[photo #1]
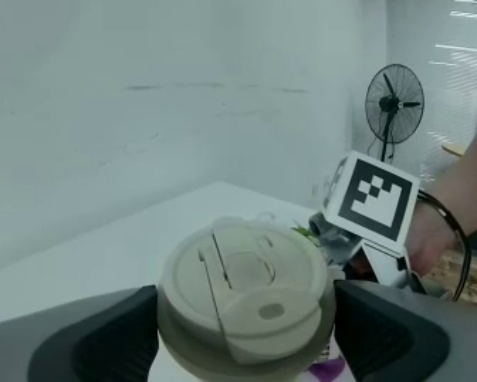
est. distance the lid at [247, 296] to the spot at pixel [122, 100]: 54cm
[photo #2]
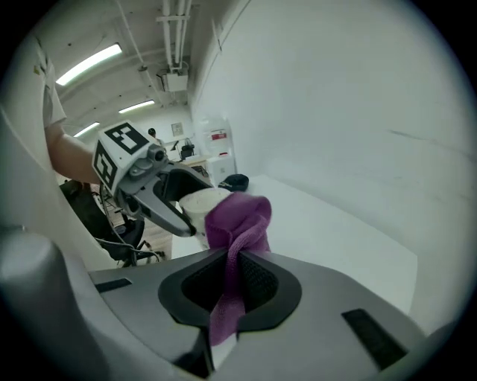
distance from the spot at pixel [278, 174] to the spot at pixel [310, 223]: 42cm
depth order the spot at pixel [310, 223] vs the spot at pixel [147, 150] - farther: The spot at pixel [310, 223]
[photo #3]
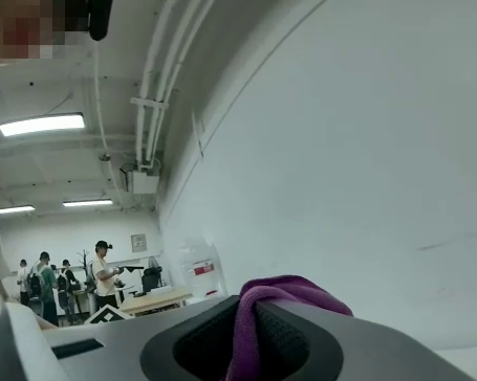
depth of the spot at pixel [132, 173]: 279cm
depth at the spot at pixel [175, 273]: 311cm
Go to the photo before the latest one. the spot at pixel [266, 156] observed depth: 76cm
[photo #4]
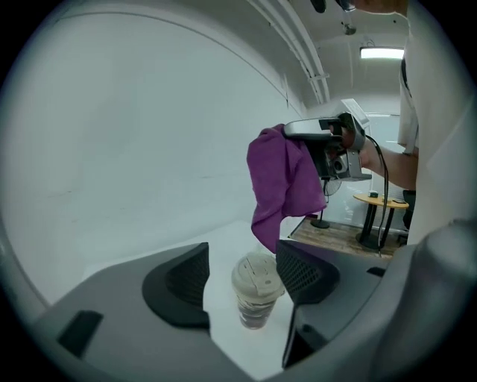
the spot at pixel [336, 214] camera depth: 216cm
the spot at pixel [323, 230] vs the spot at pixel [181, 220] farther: The spot at pixel [323, 230]
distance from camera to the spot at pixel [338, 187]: 188cm
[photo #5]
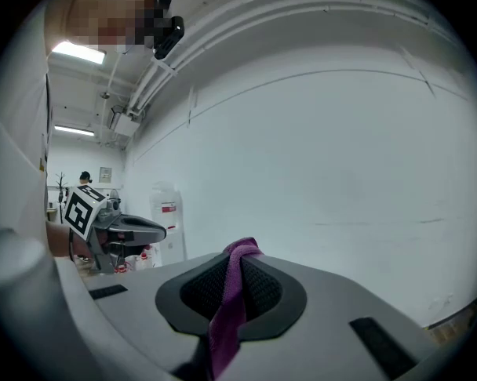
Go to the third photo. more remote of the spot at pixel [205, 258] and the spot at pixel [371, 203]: The spot at pixel [205, 258]
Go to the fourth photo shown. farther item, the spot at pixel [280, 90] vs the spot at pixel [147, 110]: The spot at pixel [280, 90]
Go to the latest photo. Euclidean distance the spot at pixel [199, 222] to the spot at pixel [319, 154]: 111cm
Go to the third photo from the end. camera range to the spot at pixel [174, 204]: 260cm
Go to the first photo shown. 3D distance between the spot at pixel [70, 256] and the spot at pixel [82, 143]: 25cm
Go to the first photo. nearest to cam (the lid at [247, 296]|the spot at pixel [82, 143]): The lid at [247, 296]
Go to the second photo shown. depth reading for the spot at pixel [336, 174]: 37cm
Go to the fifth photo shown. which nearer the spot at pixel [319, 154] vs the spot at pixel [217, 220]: The spot at pixel [319, 154]
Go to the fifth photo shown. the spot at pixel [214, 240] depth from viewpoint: 98cm
